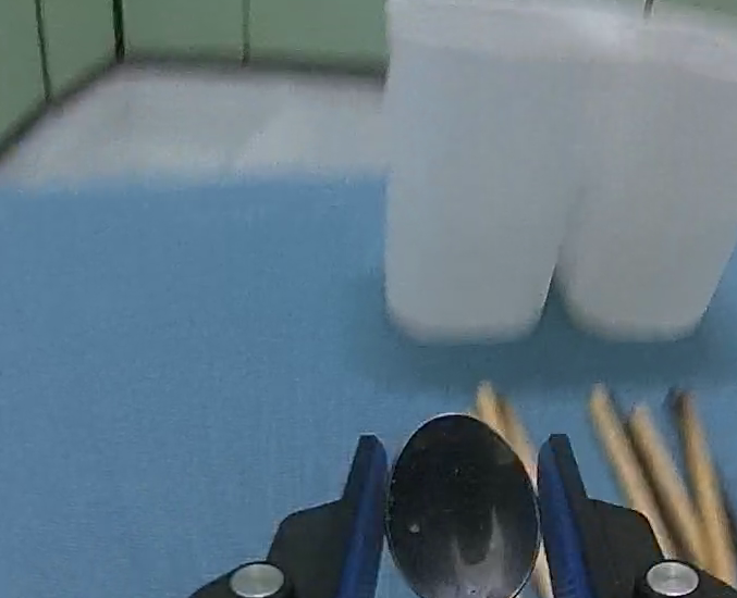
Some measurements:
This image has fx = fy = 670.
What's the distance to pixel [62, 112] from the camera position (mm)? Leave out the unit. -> 1764
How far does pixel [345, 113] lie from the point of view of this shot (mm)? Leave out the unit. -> 1742
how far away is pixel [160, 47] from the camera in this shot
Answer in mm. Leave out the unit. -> 2027
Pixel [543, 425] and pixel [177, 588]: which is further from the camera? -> pixel [543, 425]
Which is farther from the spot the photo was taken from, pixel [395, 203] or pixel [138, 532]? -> pixel [395, 203]
